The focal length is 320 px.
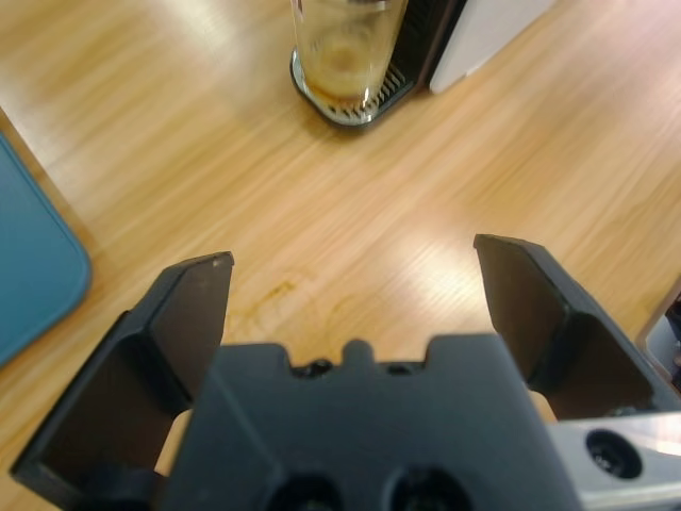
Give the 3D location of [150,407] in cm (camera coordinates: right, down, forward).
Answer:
(-4.9, 3.3, 7.8)

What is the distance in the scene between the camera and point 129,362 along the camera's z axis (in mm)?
72

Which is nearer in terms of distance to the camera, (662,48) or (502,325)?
(502,325)

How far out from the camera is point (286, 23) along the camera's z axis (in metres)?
0.28

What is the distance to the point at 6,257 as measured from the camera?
225 millimetres

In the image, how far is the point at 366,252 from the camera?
10.08 inches

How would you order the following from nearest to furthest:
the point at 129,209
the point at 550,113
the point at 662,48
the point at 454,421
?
the point at 454,421, the point at 129,209, the point at 550,113, the point at 662,48

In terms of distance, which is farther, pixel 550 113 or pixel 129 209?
pixel 550 113

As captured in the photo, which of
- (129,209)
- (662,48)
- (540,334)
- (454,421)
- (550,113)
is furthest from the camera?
(662,48)

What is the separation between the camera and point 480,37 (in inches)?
9.47

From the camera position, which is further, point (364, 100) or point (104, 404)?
point (364, 100)

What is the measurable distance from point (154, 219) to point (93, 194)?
0.167 feet

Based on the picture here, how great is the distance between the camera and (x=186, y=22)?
26.6 cm

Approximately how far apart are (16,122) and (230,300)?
0.735 ft

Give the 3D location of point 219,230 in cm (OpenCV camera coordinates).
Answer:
(-10.0, -3.6, 24.6)

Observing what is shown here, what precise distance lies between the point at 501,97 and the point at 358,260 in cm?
20.4

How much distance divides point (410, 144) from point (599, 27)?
254 millimetres

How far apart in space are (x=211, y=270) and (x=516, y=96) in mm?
320

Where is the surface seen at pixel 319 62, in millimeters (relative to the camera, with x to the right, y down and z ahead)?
(-18, -140, 207)

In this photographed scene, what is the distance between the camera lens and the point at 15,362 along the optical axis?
218mm

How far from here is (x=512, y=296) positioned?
0.10 m

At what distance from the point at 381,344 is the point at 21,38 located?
0.40m

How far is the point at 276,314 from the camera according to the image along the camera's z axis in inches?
9.54
